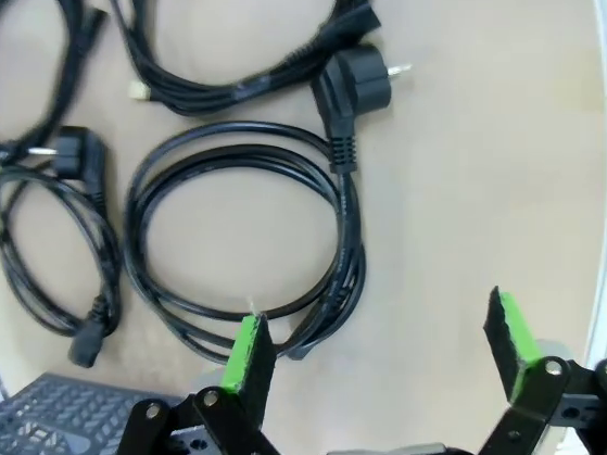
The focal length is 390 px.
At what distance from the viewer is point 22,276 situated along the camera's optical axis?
0.943 ft

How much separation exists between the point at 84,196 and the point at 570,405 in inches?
10.95

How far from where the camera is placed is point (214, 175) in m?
0.245

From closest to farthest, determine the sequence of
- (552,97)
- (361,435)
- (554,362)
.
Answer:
(554,362)
(552,97)
(361,435)

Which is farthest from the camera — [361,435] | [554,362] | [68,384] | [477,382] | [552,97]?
[68,384]

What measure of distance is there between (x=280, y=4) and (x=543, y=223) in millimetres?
213

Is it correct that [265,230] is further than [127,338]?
No

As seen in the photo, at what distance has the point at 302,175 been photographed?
0.227 m

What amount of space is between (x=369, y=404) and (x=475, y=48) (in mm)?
253

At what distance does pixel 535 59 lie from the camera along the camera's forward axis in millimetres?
195

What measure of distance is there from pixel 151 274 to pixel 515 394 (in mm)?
245

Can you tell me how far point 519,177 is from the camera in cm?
21.5

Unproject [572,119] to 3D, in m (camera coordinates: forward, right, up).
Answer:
(0.199, 0.168, 0.067)

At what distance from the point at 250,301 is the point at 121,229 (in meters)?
0.108

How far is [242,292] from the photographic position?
0.859ft

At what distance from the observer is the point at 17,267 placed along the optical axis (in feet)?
0.938

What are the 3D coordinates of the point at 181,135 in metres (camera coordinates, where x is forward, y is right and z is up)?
(0.234, -0.076, 0.057)

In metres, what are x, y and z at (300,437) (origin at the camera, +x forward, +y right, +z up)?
(0.288, -0.004, -0.169)

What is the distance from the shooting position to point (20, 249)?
0.955 ft

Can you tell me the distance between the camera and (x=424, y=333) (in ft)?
0.817

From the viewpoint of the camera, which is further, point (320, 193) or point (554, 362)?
point (320, 193)

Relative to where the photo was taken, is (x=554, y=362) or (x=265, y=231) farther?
(x=265, y=231)

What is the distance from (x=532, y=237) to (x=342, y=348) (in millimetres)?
147
